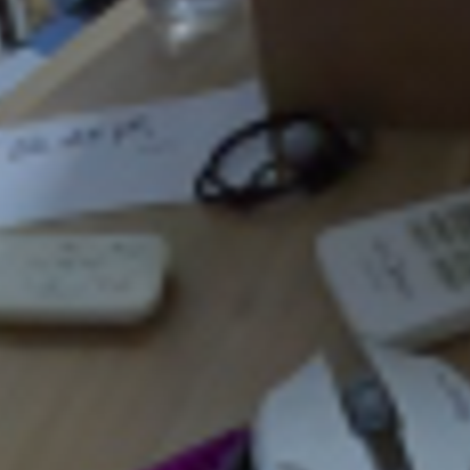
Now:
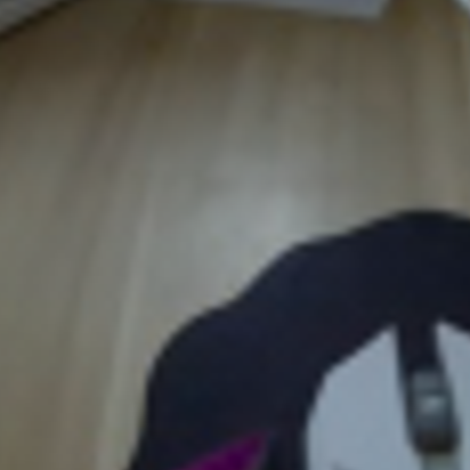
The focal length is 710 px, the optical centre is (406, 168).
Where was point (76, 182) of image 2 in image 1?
out of view
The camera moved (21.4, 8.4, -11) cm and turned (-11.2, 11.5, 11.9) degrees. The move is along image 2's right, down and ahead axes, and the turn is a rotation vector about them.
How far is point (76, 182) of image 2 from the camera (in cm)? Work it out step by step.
In image 1: out of view, so can't triangulate
Depth by eye ≈ 28.1 cm
